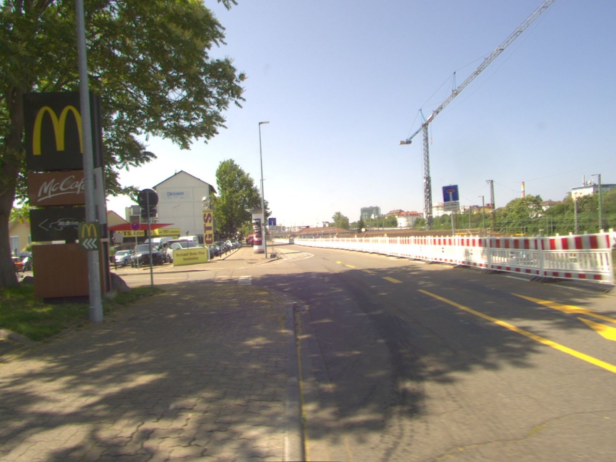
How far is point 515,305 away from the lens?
7.08 m

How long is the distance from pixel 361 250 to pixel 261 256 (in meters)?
9.17

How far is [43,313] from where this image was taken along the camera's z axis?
6700 mm

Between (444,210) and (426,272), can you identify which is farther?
(444,210)

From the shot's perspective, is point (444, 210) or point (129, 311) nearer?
point (129, 311)

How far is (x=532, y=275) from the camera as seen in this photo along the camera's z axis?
955 cm

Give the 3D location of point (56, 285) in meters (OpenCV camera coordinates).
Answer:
(-5.35, 1.11, 7.91)

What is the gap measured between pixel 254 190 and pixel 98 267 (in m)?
70.9

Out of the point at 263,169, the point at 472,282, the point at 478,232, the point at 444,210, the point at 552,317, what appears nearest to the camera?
the point at 552,317

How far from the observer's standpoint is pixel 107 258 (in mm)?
8196

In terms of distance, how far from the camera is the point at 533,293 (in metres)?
8.06

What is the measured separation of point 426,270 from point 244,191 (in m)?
65.4

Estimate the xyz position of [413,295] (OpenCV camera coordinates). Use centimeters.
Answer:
(244, 145, 879)

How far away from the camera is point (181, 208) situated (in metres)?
74.5

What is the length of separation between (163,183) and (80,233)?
237 ft

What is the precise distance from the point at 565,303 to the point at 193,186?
74.0m

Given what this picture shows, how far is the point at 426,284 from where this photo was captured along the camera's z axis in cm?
1034

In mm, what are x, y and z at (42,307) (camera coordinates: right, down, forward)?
(-5368, 1482, 7505)

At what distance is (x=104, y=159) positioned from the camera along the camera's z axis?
8.23 meters

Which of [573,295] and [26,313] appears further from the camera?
[573,295]

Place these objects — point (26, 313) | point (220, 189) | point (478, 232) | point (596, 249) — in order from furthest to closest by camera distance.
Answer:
point (220, 189) → point (478, 232) → point (596, 249) → point (26, 313)

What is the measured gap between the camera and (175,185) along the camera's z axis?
2930 inches

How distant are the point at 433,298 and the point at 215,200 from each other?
68.4 meters
